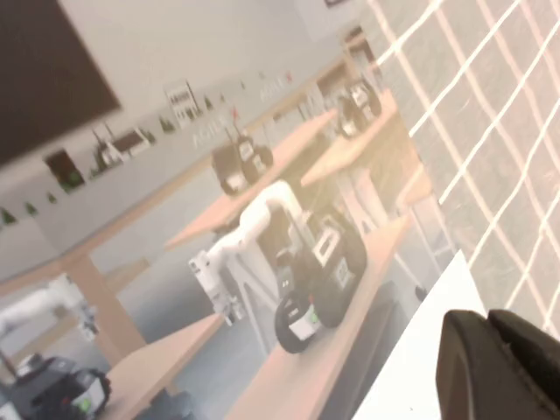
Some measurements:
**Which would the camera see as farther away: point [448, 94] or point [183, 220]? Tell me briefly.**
It's point [448, 94].

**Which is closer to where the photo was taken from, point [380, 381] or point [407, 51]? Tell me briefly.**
Point [380, 381] is closer.

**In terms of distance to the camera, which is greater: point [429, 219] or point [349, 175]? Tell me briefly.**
Point [429, 219] is further.

